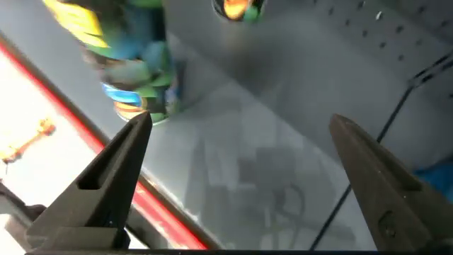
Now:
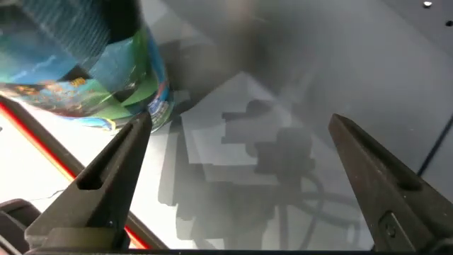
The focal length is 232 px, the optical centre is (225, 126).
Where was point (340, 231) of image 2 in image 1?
[314, 199]
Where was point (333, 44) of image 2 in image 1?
[304, 60]
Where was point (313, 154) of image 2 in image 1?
[290, 140]
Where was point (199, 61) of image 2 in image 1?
[200, 72]
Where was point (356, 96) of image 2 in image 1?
[325, 97]
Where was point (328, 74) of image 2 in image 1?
[301, 81]
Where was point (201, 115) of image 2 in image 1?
[201, 110]
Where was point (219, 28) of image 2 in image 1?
[215, 50]
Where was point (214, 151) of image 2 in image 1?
[212, 136]
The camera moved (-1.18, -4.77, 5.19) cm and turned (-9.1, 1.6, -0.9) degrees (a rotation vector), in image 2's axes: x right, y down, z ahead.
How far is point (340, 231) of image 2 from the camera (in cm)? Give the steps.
Same point in image 1: (314, 199)
Lens distortion: small
With the camera's turn undone = (314, 199) rotated by (9.1, -1.6, 0.9) degrees = (303, 161)
Parallax in y = 161 - 231 = -70 px
Pixels from centre = 161 - 126 = 35 px
Depth = (focal length * move down - pixels from centre * move ahead) / parallax = (232 * (-4.77) - 35 * 5.19) / (-70) = (-1106.64 - 181.65) / (-70) = -1288.29 / (-70) = 18.4 cm
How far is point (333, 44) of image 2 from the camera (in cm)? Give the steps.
Same point in image 1: (304, 60)
Lens distortion: small
With the camera's turn undone = (304, 60) rotated by (9.1, -1.6, 0.9) degrees = (303, 20)
Parallax in x = 303 - 333 = -30 px
Pixels from centre = 303 - 225 = 78 px
Depth = (focal length * move right - pixels from centre * move ahead) / parallax = (232 * (-1.18) - 78 * 5.19) / (-30) = (-273.76 - 404.82) / (-30) = -678.58 / (-30) = 22.6 cm
